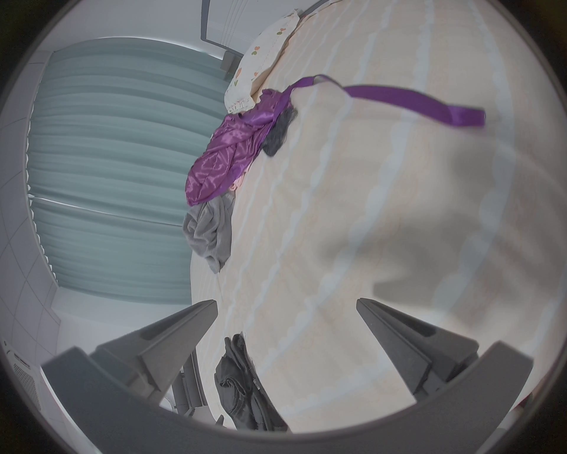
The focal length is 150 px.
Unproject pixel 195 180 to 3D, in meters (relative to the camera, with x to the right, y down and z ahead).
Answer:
(-0.241, -0.127, 0.374)

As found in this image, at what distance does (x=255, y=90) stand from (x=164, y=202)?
1458 millimetres

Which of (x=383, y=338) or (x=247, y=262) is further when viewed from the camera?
(x=247, y=262)

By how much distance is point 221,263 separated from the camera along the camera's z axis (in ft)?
1.247

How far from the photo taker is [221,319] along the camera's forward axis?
366mm

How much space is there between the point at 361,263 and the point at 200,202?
0.395 m

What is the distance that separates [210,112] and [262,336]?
1610 mm

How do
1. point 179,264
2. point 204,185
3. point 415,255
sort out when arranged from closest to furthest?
point 415,255 → point 204,185 → point 179,264

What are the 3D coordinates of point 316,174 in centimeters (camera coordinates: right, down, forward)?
(3.7, -5.8, 16.2)

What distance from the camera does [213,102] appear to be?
3.447 feet

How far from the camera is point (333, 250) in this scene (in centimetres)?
13.1

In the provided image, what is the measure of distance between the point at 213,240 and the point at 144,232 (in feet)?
5.606

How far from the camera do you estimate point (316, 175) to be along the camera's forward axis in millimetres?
162

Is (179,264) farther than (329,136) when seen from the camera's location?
Yes

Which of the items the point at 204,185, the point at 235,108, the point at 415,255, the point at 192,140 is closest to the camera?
the point at 415,255

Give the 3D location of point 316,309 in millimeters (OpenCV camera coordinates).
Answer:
(32, 78, 134)

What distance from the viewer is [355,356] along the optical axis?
92mm

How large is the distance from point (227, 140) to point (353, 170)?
0.301 m

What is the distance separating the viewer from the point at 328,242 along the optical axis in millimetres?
137

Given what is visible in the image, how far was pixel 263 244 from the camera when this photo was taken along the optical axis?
232 mm

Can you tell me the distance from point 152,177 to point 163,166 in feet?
0.497

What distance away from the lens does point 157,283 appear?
5.776 ft

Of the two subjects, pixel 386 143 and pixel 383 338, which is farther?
pixel 386 143
